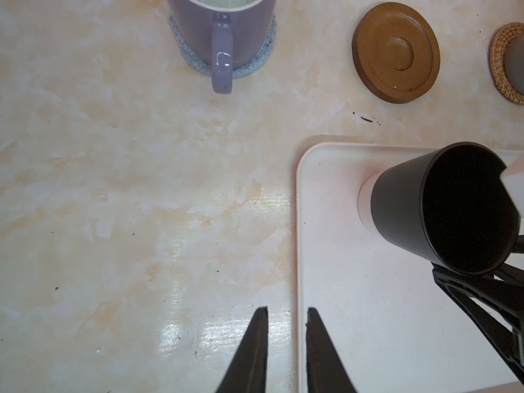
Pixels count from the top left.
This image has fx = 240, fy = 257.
1. Gripper aimed at the black cup at 415,213, within 5 cm? (yes/no)
no
2. side-to-side offset of the brown coaster at 396,51 from fingertips
right by 13.3 cm
3. pointing at the lavender cup at 211,9: required horizontal and vertical move
left by 4.8 cm and up by 11.1 cm
4. Given the gripper's current pointing direction, how far ahead of the fingertips is the lavender cup at 211,9?
13.1 cm
5. Along the gripper's pointing direction, how far is the fingertip plane from the brown coaster at 396,51?
25.5 cm
6. Vertical misalignment, gripper frame, to the brown coaster at 396,51: how much and which way?
up by 8.8 cm
